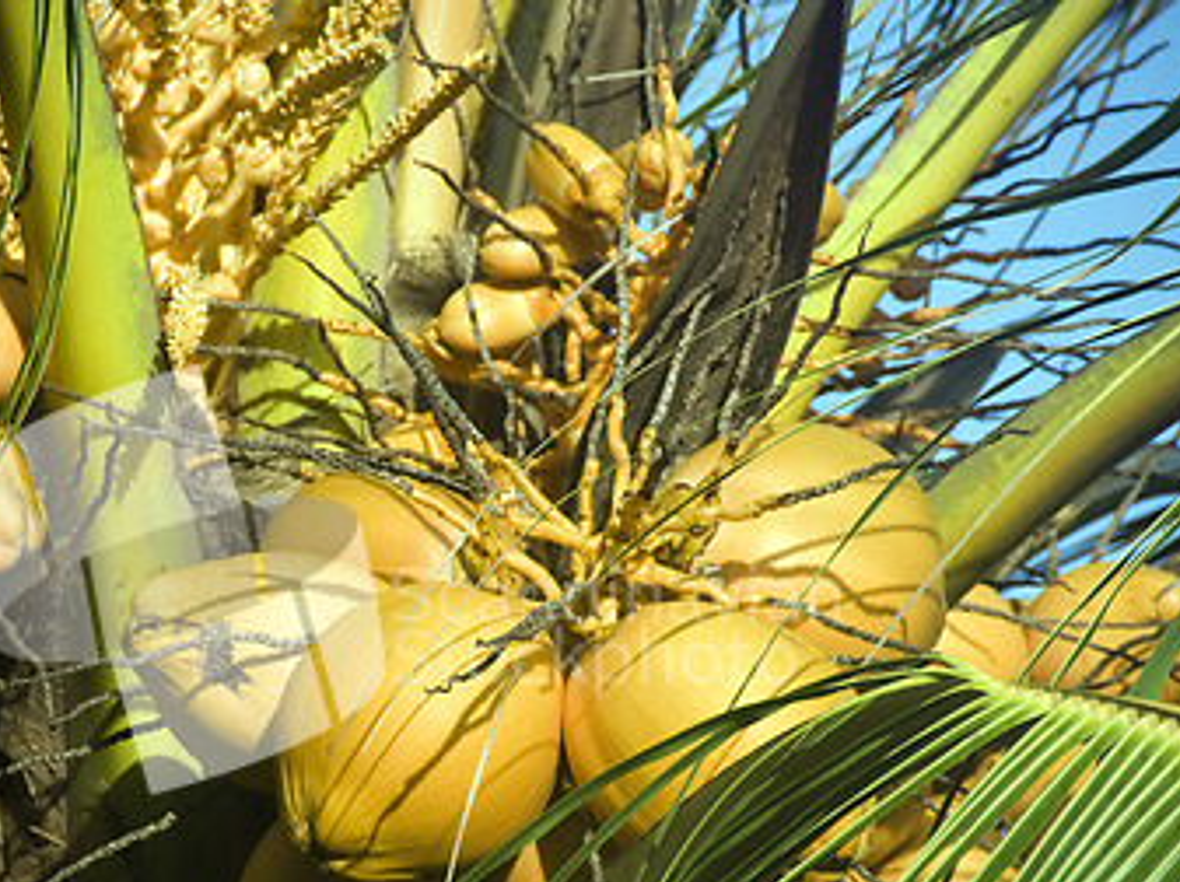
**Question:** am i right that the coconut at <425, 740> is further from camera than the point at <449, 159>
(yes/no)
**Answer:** No

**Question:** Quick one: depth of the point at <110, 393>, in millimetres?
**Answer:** 1723 mm

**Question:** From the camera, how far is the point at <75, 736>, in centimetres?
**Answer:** 177.2 cm

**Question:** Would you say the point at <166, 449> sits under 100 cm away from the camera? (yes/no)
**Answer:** No

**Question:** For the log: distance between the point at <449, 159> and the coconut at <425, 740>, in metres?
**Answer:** 0.716 m

